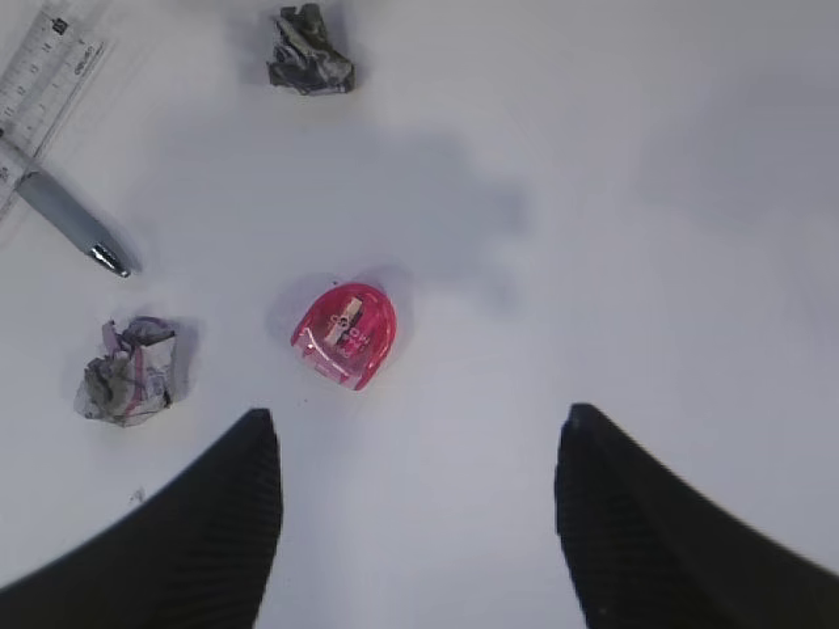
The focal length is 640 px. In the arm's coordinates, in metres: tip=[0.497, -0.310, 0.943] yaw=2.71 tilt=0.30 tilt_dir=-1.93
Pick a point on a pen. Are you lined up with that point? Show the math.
Pen: pixel (36, 186)
Spot straight below the gripper: (417, 304)
Error right in the picture ~ -0.155 m
Error up in the picture ~ 0.050 m
Picture right, in the arm's axes = (cos(yaw), sin(yaw)) = (cos(2.71), sin(2.71)) = (-0.908, 0.418)
Picture up, in the arm's axes = (-sin(yaw), cos(yaw)) = (-0.418, -0.908)
Move = error right * picture right + error up * picture up = -0.155 * (-0.908, 0.418) + 0.050 * (-0.418, -0.908) = (0.120, -0.110) m
Target = tip + move = (0.497, -0.310) + (0.120, -0.110) = (0.617, -0.420) m
Distance to move = sqrt(0.120**2 + (-0.110)**2) = 0.163 m
Lined up (within 0.02 m)? 0.163 >= 0.02, so no
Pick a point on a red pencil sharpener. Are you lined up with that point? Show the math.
Red pencil sharpener: pixel (345, 334)
Spot straight below the gripper: (417, 304)
Error right in the picture ~ -0.029 m
Error up in the picture ~ -0.009 m
Picture right, in the arm's axes = (cos(yaw), sin(yaw)) = (cos(2.71), sin(2.71)) = (-0.908, 0.418)
Picture up, in the arm's axes = (-sin(yaw), cos(yaw)) = (-0.418, -0.908)
Move = error right * picture right + error up * picture up = -0.029 * (-0.908, 0.418) + (-0.009) * (-0.418, -0.908) = (0.030, -0.004) m
Target = tip + move = (0.497, -0.310) + (0.030, -0.004) = (0.527, -0.314) m
Distance to move = sqrt(0.030**2 + (-0.004)**2) = 0.030 m
Lined up (within 0.02 m)? 0.030 >= 0.02, so no
